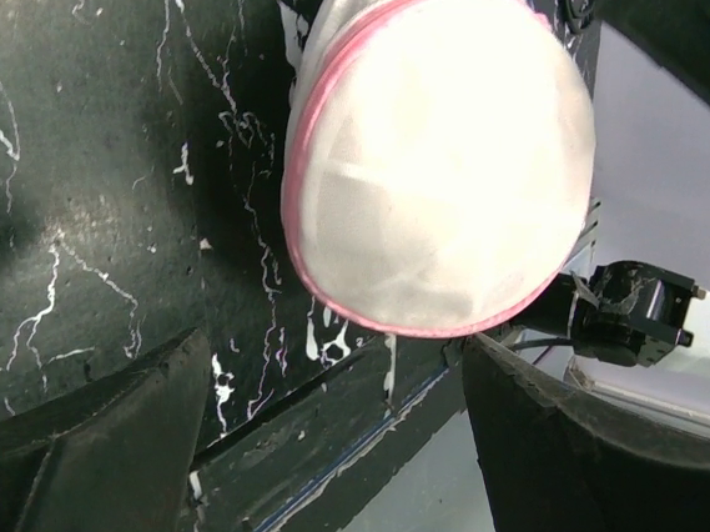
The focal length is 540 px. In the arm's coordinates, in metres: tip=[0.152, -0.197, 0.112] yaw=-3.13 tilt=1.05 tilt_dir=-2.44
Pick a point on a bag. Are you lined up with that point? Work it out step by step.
Bag: pixel (442, 131)
Spot straight below the gripper: (130, 274)
Error right in the picture ≈ 0.082 m
Error up in the picture ≈ 0.053 m
Picture right, in the arm's axes = (cos(yaw), sin(yaw)) = (cos(-3.13), sin(-3.13)) = (-1.000, -0.012)
Picture up, in the arm's axes = (-sin(yaw), cos(yaw)) = (0.012, -1.000)
Move = error right × picture right + error up × picture up = 0.082 × (-1.000, -0.012) + 0.053 × (0.012, -1.000) = (-0.081, -0.054) m
Target = tip + move = (0.152, -0.197) + (-0.081, -0.054) = (0.071, -0.251) m
Distance to move = √((-0.081)² + (-0.054)²) = 0.097 m
Lined up (within 0.02 m)? 0.097 ≥ 0.02, so no
